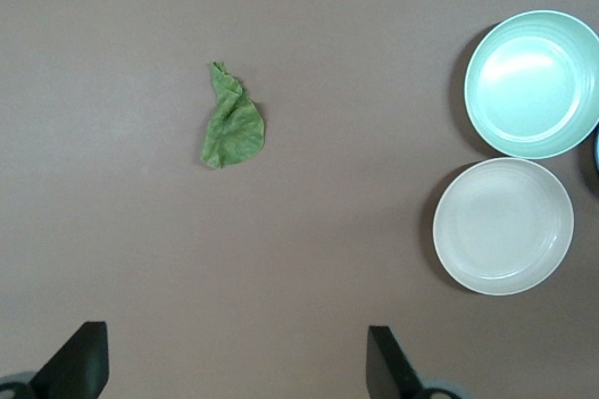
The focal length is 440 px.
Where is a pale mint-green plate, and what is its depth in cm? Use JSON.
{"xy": [539, 73], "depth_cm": 60.5}
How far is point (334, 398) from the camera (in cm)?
67.4
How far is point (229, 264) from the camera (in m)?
0.649
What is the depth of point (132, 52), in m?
0.614
